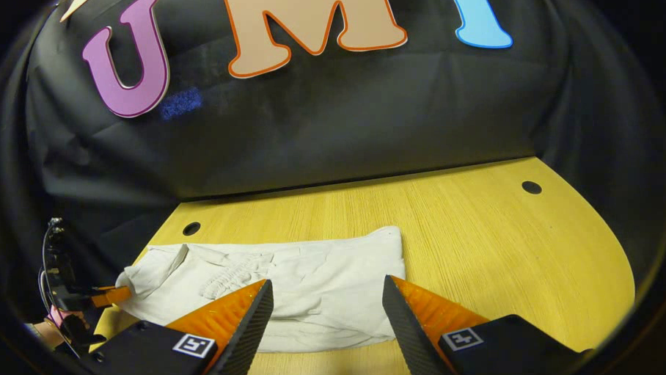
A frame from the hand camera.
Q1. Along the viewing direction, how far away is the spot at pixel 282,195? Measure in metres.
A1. 0.611

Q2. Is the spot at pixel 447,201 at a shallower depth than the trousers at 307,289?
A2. no

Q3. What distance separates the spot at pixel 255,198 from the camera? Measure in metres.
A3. 0.616

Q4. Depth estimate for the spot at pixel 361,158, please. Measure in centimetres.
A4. 50.7

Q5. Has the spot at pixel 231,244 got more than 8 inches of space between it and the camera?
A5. yes

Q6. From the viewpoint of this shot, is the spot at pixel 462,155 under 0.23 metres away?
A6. no

